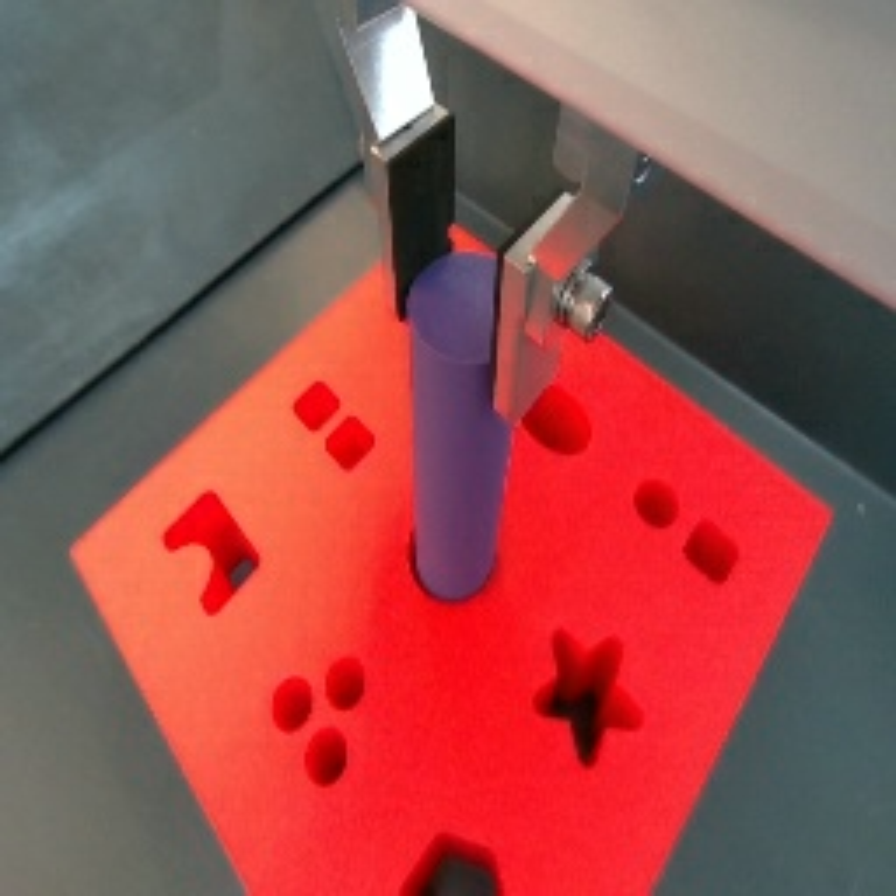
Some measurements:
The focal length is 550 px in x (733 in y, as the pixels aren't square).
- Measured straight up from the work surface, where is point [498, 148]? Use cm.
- 3.4 centimeters
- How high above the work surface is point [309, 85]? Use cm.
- 4.0 centimeters
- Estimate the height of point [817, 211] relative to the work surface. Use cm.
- 20.6 centimeters
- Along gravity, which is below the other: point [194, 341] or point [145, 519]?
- point [194, 341]
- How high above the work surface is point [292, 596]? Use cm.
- 4.8 centimeters
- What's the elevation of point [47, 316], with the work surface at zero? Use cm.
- 2.7 centimeters
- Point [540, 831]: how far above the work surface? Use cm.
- 4.8 centimeters
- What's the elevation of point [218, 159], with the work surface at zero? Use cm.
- 3.7 centimeters
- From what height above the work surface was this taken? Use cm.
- 24.5 centimeters
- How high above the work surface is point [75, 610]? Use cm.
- 0.0 centimeters
